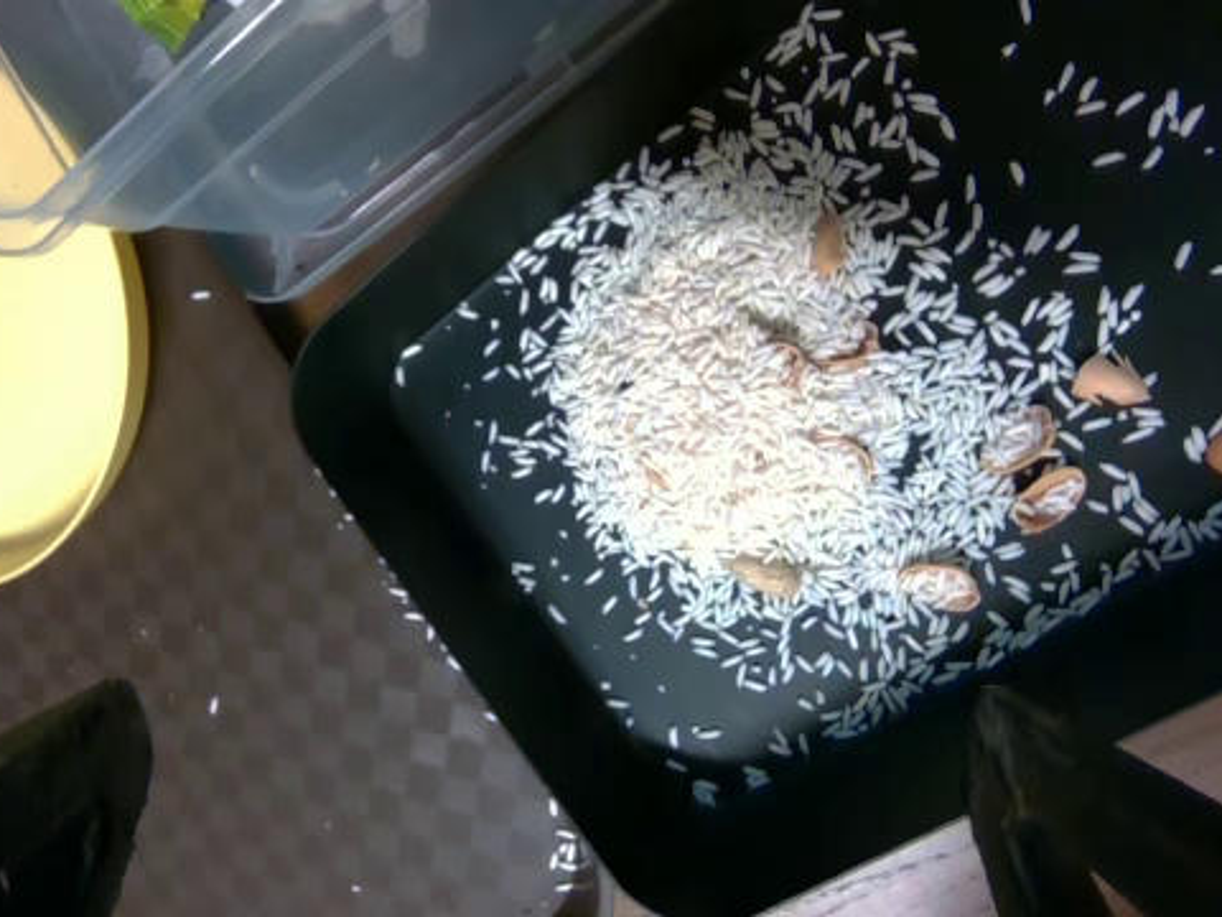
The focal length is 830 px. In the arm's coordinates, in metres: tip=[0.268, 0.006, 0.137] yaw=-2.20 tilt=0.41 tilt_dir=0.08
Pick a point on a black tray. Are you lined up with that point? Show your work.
Black tray: at (1200, 625)
Spot straight below the gripper: (686, 520)
Offset right in the image ~ 0.119 m
Offset up in the image ~ -0.014 m
Image right, in the arm's axes = (cos(yaw), sin(yaw)) = (cos(-2.20), sin(-2.20)) = (-0.589, -0.808)
Image up, in the arm's axes = (-sin(yaw), cos(yaw)) = (0.808, -0.589)
Move = offset right * image right + offset up * image up = 0.119 * (-0.589, -0.808) + (-0.014) * (0.808, -0.589) = (-0.081, -0.088) m
Goal = tip + move = (0.268, 0.006) + (-0.081, -0.088) = (0.187, -0.082) m
Length of the move = sqrt((-0.081)**2 + (-0.088)**2) = 0.120 m
Lined up (within 0.02 m)? 0.120 >= 0.02, so no
